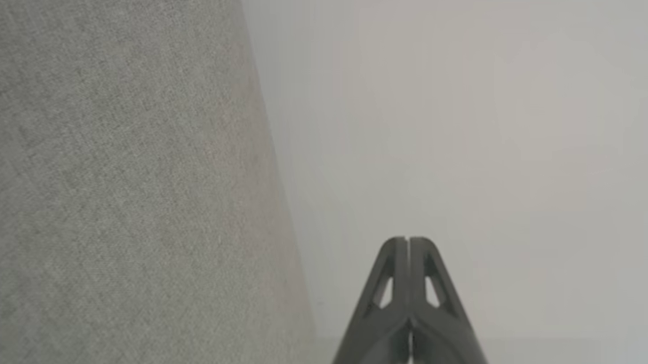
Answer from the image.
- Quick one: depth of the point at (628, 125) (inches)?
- 18.6 inches
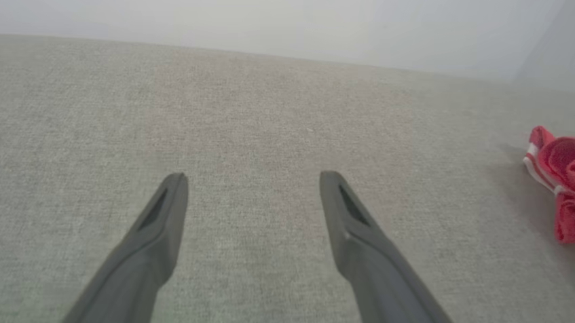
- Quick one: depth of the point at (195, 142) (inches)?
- 8.6 inches
